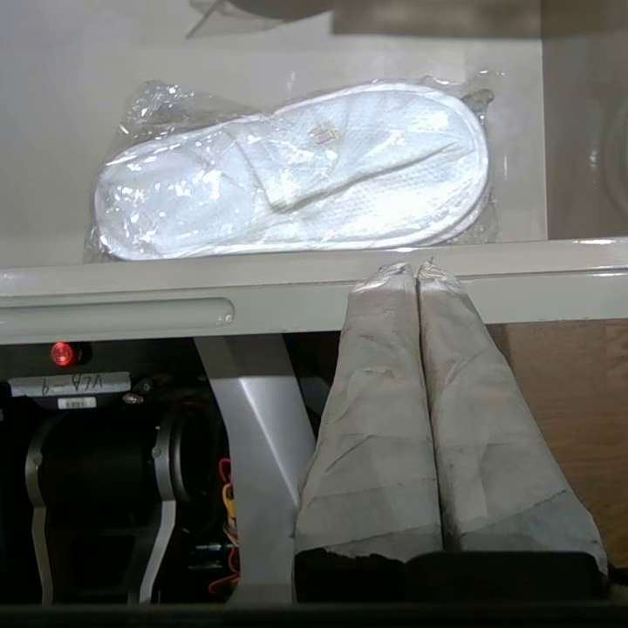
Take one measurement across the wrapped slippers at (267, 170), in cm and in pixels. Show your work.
Physical size ≈ 26.0 cm
Edges: (98, 179), (489, 160)
Size in the image = √((489 − 98)² + (179 − 160)²) = 391 px
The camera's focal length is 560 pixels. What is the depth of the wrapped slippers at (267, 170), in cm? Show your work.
Depth = focal length × physical size / size in the image = 560 × 26.0 / 391 = 37.2 cm
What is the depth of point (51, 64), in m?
0.404
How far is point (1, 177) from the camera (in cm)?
41.3
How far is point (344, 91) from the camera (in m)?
0.371
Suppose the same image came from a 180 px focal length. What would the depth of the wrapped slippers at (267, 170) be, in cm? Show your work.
Depth = focal length × physical size / size in the image = 180 × 26.0 / 391 = 12.0 cm
